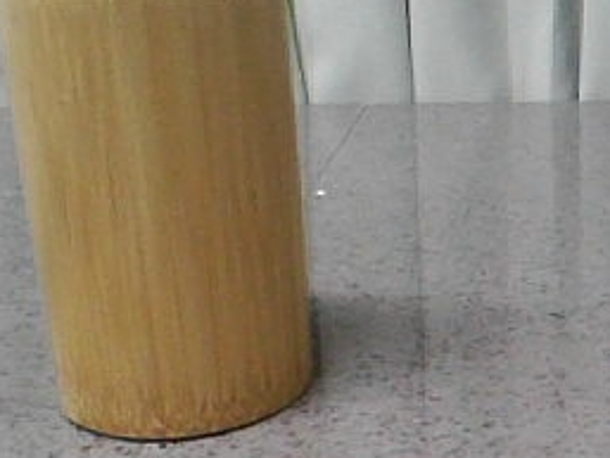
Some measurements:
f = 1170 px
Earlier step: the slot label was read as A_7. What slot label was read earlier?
The slot label read earlier was A_7.
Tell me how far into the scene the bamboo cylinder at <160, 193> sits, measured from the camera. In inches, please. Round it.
13 in
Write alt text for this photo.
A tan cylinder with vertical grain standing on a speckled grey surface.
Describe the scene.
A light brown, wood-grained cylinder stands upright on a speckled grey, slightly shiny surface. Pale vertical panels or folds with dark lines between them run along the background. The top of the cylinder is cut off by the edge of the photo.
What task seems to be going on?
Possibly approaching or handling an upright cylinder; unclear from one photo
